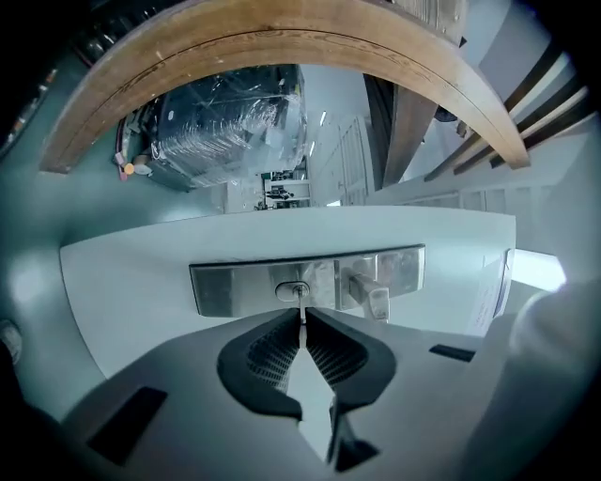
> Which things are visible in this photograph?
A black-fingered gripper, a key in a lock, a metal plate with a handle, a white panel, a curved wooden beam and a bulky item wrapped in clear plastic are visible.
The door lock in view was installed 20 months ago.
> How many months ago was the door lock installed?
The door lock was installed 20 months ago.
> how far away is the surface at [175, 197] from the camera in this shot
1037 millimeters
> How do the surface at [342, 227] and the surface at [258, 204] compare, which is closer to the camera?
The surface at [342, 227]
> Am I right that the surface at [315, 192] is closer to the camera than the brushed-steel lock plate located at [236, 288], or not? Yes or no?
No
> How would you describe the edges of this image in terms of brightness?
Dark, with heavily shadowed corners.
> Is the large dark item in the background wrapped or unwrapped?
Wrapped in clear plastic.
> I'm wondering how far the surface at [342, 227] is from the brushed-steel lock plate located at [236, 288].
150 millimeters
